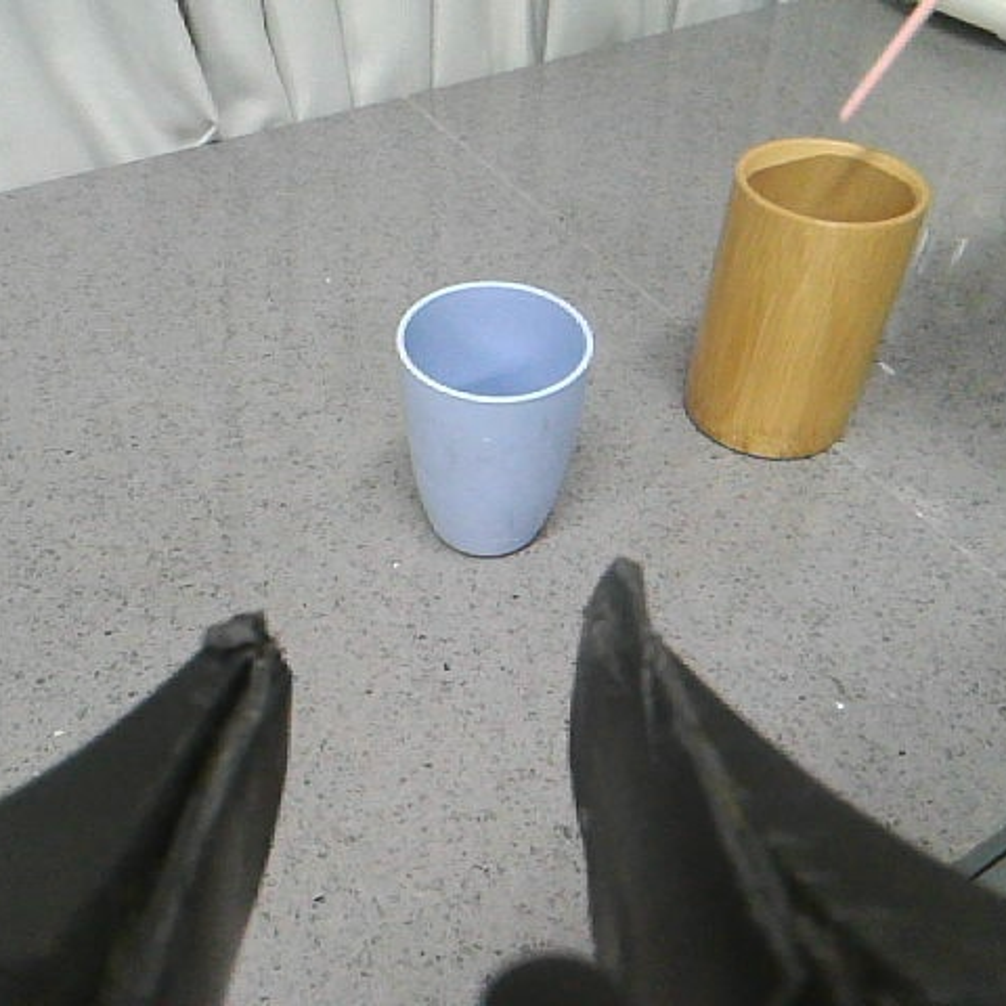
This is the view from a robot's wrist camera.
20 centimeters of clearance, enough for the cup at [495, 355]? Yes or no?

yes

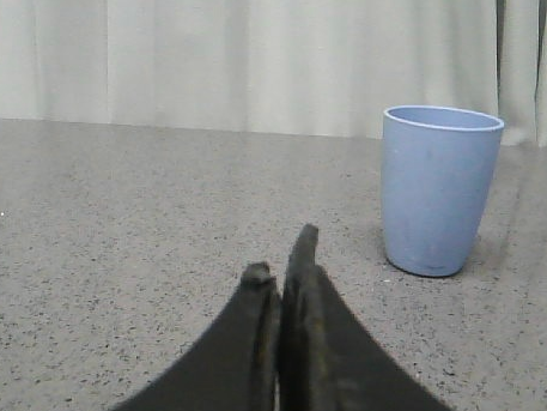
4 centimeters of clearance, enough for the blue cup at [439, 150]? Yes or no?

no

